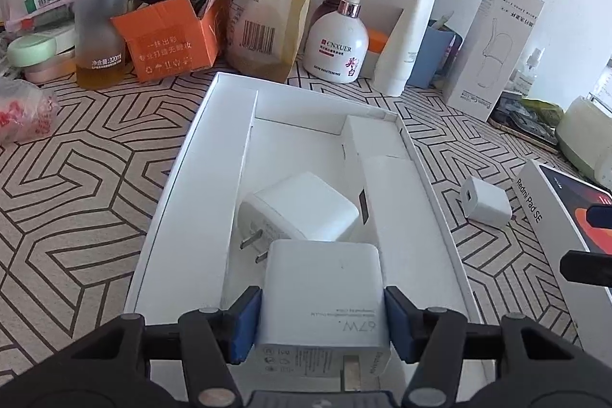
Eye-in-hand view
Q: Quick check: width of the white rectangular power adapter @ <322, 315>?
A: 5 centimetres
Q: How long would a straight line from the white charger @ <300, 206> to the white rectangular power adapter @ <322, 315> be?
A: 9 centimetres
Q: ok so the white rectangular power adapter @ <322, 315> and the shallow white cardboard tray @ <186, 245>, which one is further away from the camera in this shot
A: the shallow white cardboard tray
